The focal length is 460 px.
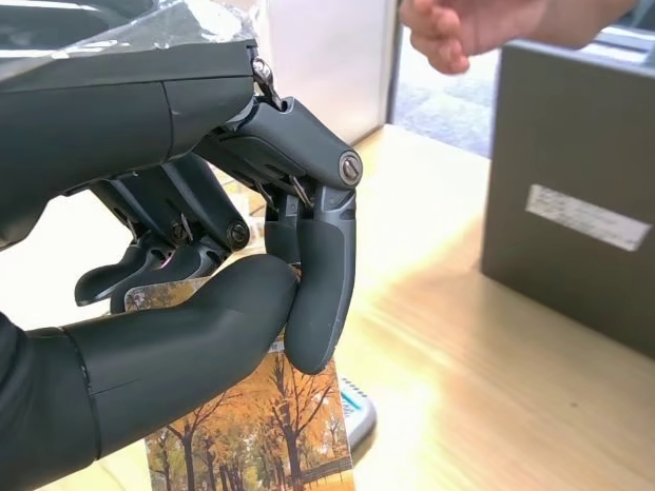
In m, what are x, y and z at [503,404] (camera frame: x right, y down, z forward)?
(0.122, 0.110, 0.319)

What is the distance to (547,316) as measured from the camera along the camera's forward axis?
378mm

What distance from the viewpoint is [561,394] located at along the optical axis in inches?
12.76

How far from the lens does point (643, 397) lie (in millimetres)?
322

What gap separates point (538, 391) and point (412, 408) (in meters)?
0.091

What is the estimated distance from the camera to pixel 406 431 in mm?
305

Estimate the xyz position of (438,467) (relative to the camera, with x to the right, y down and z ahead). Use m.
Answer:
(0.070, 0.141, 0.289)

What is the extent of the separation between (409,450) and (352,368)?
7.0 centimetres

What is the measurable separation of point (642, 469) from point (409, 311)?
0.179 m

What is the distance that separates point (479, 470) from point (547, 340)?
0.407 ft

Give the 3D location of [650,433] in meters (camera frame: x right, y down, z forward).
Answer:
(0.210, 0.123, 0.302)

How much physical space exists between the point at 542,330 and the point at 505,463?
11.9 centimetres

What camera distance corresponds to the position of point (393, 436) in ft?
0.988

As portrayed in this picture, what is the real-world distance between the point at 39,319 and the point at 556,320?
1.407 ft

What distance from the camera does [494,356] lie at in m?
0.348

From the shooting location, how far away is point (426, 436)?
302 mm

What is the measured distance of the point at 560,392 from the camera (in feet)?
1.067

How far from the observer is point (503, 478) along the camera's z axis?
0.933ft
